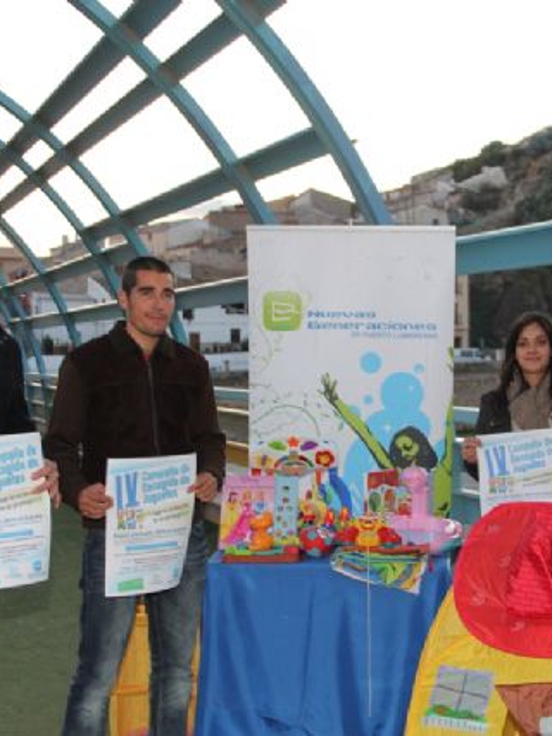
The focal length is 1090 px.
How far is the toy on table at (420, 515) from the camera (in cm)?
332.4
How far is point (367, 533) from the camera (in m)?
3.234
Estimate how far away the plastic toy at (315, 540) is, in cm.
329.3
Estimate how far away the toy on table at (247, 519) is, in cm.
332.8
